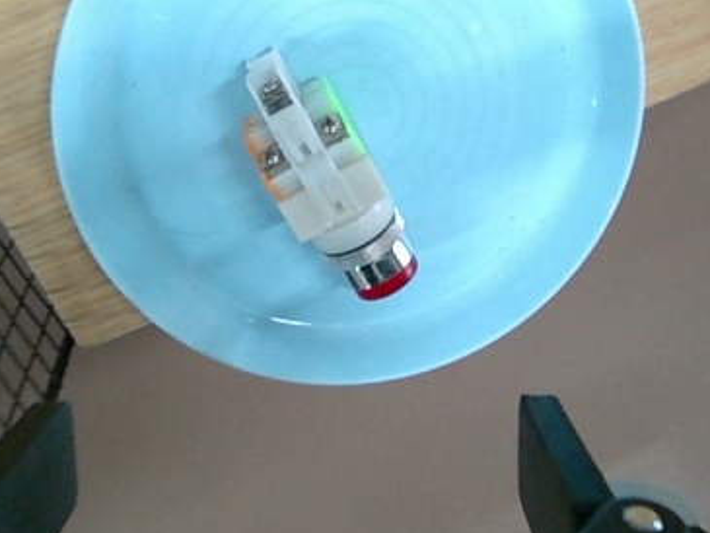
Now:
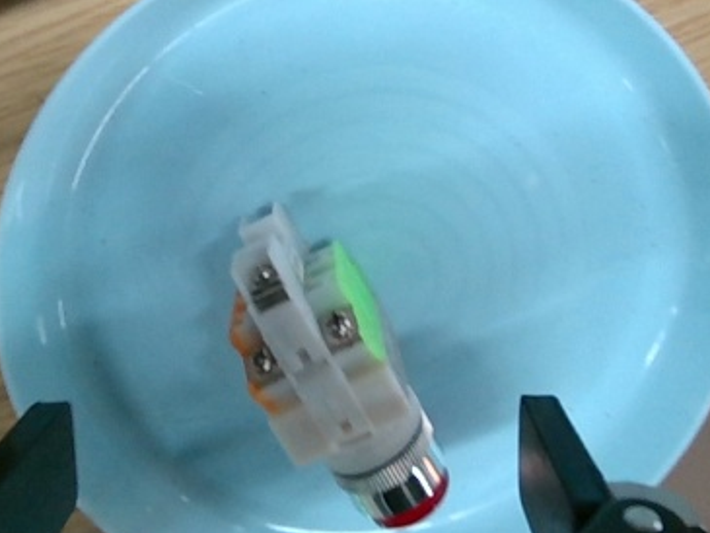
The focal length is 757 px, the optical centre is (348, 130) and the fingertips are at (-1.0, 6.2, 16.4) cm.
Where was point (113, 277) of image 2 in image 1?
[145, 114]
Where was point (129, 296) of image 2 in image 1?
[158, 130]
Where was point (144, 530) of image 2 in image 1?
[179, 321]
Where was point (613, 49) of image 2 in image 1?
out of view
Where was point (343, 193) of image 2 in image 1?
[325, 39]
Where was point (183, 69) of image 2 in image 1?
out of view
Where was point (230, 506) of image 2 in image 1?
[243, 306]
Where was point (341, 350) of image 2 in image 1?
[333, 145]
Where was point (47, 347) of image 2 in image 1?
[95, 175]
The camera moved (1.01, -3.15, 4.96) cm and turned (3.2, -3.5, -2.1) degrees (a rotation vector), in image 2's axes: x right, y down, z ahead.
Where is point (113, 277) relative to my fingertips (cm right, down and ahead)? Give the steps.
Match in image 1: (145, 114)
Lens distortion: small
Without the rotation = (145, 114) rotated by (-3.2, 3.5, 2.1) degrees = (194, 150)
Shift in y = 150 - 277 = -127 px
Pixels from centre = 150 - 130 = 20 px
Depth = (focal length * move down - pixels from centre * move ahead) / shift = (757 * (-3.15) - 20 * 4.96) / (-127) = (-2384.55 - 99.2) / (-127) = -2483.75 / (-127) = 19.6 cm
Right of the camera = (x - centre x) * depth / focal length = (113 - 348) * 19.6 / 757 = -6.1 cm
Down from the camera = (y - centre y) * depth / focal length = (277 - 130) * 19.6 / 757 = 3.8 cm
From the fingertips = (right, down, depth) - fingertips = (-6.1, 3.8, 19.6) - (-1.0, 6.2, 16.4) = (-5.1, -2.4, 3.2) cm
Is that point where the fingertips would close? no
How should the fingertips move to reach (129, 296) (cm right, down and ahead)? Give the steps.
Match in image 1: (158, 130)
Lens distortion: small
Without the rotation = (158, 130) rotated by (-3.2, 3.5, 2.1) degrees = (206, 166)
Shift in y = 166 - 296 = -130 px
Pixels from centre = 166 - 130 = 36 px
Depth = (focal length * move down - pixels from centre * move ahead) / shift = (757 * (-3.15) - 36 * 4.96) / (-130) = (-2384.55 - 178.56) / (-130) = -2563.11 / (-130) = 19.7 cm
Right of the camera = (x - centre x) * depth / focal length = (129 - 348) * 19.7 / 757 = -5.7 cm
Down from the camera = (y - centre y) * depth / focal length = (296 - 130) * 19.7 / 757 = 4.3 cm
From the fingertips = (right, down, depth) - fingertips = (-5.7, 4.3, 19.7) - (-1.0, 6.2, 16.4) = (-4.7, -1.9, 3.3) cm
Is that point where the fingertips would close? no
